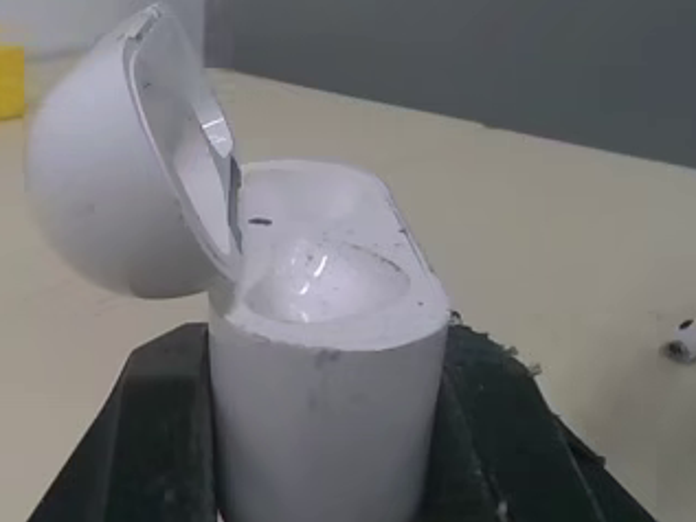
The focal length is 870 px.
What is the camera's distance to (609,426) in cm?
30.1

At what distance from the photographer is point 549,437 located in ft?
0.236

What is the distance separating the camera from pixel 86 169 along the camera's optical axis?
68mm

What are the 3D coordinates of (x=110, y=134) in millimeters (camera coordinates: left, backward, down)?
(19, -67, -10)

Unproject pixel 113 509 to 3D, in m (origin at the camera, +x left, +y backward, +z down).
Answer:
(0.018, -0.062, 0.019)

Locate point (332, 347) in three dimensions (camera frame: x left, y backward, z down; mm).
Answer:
(1, -67, 7)

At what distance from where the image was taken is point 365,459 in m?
0.072

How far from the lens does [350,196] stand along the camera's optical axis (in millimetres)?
89

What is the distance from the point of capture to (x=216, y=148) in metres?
0.082

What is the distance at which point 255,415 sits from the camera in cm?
7.1

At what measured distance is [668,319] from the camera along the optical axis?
14.94 inches

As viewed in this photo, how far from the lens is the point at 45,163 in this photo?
0.069 metres

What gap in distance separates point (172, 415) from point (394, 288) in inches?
0.86

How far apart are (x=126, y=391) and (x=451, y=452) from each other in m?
0.028
